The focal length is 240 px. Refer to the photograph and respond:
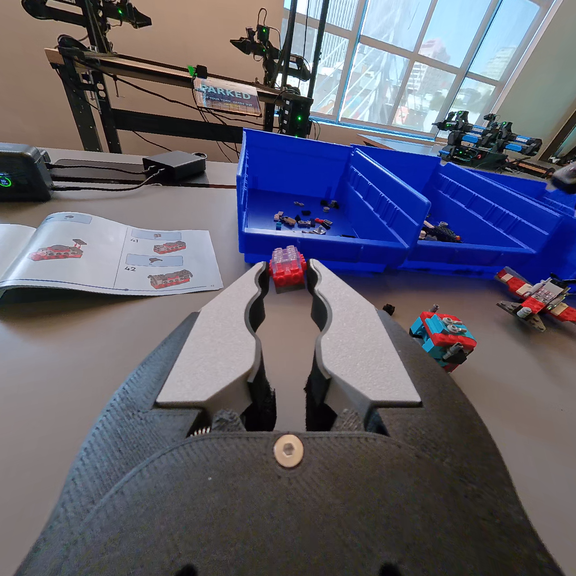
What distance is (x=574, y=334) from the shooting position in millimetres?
301

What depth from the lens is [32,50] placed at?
64.07 inches

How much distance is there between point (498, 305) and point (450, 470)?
12.83 inches

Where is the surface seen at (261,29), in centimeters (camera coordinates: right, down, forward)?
(-15.6, -150.5, 140.8)

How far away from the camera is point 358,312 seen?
0.093 m

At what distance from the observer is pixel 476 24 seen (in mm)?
2558

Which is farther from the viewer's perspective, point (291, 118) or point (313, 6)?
point (313, 6)

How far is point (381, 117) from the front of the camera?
2859mm

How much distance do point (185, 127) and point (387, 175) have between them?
2.082 m

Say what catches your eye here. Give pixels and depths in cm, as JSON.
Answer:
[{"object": "red winged lego model", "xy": [539, 296], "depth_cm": 29.5}, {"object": "grey table", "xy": [93, 358], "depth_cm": 18.0}, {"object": "power box", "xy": [174, 165], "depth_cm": 44.9}, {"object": "open instruction booklet", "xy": [109, 254], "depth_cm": 25.2}]

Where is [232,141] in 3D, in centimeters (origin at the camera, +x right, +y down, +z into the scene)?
(-46.6, -121.9, 201.4)

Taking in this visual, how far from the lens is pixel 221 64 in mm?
2002

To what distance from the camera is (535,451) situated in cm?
18.1

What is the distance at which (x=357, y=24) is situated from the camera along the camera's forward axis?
2.225m

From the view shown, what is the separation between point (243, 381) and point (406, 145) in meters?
2.972

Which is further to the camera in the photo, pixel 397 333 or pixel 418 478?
pixel 397 333

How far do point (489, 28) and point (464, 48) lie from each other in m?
0.262

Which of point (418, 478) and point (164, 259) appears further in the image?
point (164, 259)
